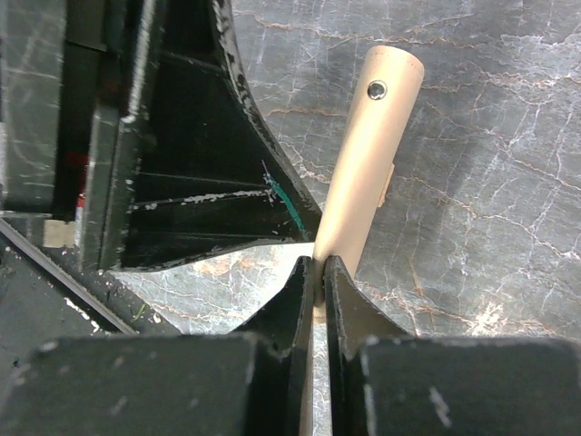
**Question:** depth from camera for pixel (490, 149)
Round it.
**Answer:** 8 in

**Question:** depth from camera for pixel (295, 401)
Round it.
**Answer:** 2 in

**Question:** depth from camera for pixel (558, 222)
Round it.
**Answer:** 7 in

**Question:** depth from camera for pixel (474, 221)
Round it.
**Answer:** 8 in

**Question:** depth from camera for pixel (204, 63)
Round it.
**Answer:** 4 in

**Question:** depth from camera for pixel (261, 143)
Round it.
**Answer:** 5 in

